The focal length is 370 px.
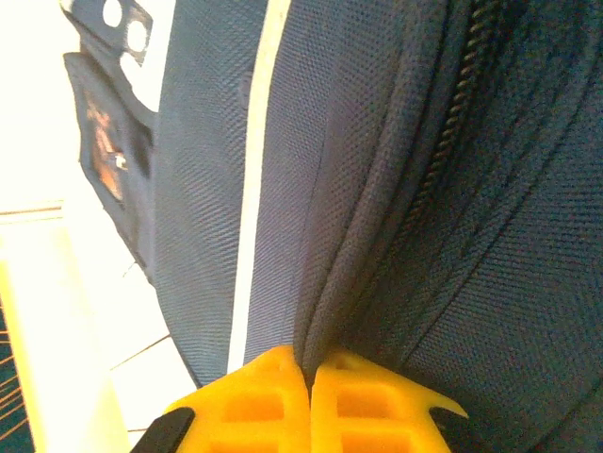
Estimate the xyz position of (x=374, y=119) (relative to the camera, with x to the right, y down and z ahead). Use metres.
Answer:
(0.013, -0.019, 0.065)

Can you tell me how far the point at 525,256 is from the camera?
0.063 metres

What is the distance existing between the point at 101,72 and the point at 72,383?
598mm

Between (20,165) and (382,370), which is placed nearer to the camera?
(382,370)

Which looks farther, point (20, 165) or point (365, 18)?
point (20, 165)

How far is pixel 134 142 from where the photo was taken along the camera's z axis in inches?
9.26

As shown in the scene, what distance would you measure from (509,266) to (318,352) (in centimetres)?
4.1

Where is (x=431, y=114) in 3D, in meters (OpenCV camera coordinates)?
(0.022, -0.020, 0.063)

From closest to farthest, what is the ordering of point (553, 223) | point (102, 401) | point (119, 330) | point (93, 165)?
point (553, 223)
point (93, 165)
point (119, 330)
point (102, 401)

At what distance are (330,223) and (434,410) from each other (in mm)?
37

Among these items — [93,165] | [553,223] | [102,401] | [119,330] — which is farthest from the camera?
[102,401]

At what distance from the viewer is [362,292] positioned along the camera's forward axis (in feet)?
0.262

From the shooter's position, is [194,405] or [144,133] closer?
[194,405]

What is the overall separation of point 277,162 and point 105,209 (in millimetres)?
274

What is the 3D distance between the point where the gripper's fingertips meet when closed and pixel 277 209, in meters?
0.044

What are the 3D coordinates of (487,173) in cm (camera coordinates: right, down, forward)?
(3.2, -1.0, 6.4)

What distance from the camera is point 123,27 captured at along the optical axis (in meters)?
0.207

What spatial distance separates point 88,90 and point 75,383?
0.574 m

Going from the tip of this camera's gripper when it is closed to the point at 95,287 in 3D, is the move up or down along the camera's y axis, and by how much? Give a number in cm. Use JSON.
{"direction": "down", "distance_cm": 5.6}

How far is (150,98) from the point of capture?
20.4cm

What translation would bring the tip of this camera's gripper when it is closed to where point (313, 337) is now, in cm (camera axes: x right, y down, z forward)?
(0.0, -1.2, -1.4)

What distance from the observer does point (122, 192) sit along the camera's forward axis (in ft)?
0.917

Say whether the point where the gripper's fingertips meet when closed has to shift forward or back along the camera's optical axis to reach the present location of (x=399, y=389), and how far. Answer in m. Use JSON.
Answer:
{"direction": "back", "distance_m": 0.024}

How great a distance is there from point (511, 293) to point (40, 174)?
722 mm

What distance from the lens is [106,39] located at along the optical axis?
0.729 feet

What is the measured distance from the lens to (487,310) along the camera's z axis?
6.8 centimetres

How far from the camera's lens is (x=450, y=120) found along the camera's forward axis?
0.063 metres
